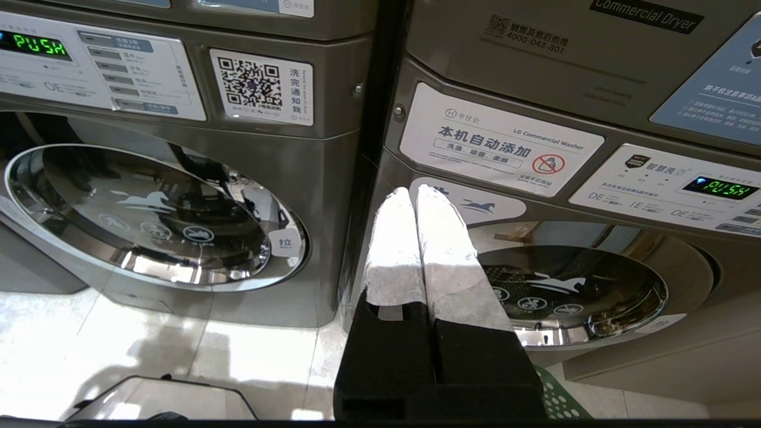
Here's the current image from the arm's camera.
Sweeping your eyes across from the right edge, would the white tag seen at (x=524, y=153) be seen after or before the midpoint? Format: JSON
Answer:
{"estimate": "before"}
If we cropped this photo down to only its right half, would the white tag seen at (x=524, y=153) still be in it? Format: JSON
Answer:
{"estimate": "yes"}
